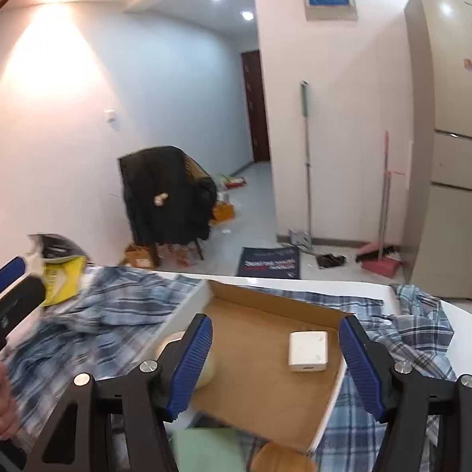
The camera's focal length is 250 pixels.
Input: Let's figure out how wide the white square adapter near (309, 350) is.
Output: That'd be about 4.9 centimetres.
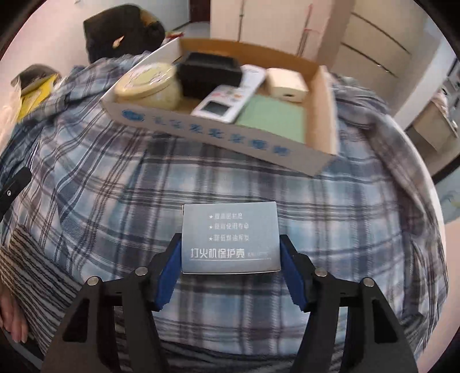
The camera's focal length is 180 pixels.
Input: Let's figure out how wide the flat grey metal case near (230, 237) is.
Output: That'd be about 6.2 centimetres.
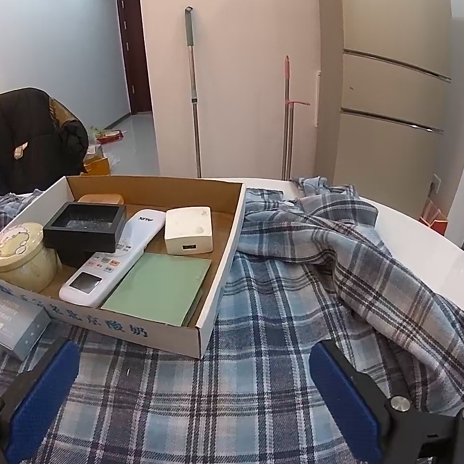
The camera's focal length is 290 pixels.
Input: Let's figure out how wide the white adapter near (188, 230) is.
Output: That'd be about 4.5 centimetres.
